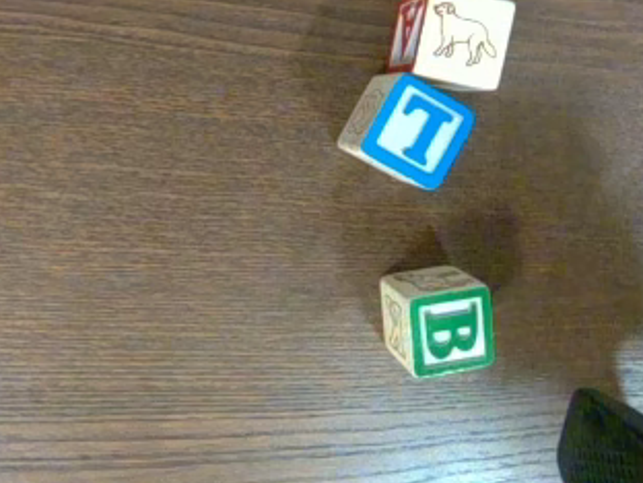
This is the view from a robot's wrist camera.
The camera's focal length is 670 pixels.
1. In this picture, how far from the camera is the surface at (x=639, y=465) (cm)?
8.4
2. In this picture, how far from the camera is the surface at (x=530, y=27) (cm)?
26.1
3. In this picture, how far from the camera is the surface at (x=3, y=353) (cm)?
23.9
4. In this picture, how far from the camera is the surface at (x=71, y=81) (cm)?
22.6
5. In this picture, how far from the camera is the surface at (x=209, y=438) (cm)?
26.4
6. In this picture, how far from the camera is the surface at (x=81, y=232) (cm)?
23.7
